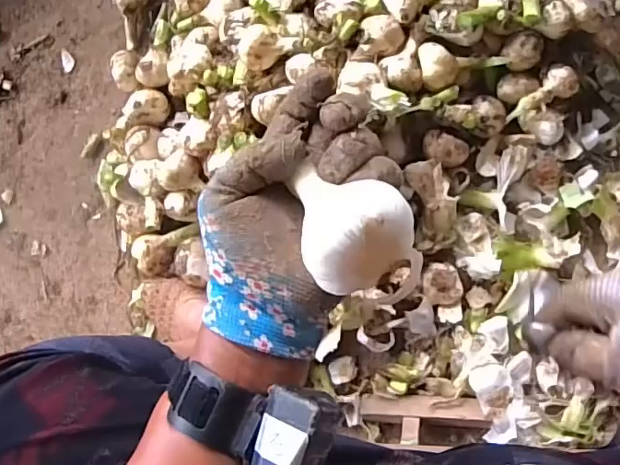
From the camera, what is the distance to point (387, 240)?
25.0 centimetres

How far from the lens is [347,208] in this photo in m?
0.251

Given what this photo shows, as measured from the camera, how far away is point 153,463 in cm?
27.4

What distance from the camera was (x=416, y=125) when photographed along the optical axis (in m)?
0.607

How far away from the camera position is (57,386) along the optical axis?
0.316m

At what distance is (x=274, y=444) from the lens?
257mm

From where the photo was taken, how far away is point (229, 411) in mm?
275
